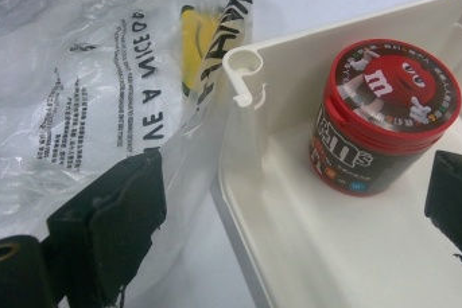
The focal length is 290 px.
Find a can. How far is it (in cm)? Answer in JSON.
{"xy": [391, 106], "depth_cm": 13.3}
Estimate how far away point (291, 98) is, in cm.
18.4
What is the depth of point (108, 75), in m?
0.23
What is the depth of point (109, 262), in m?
0.06
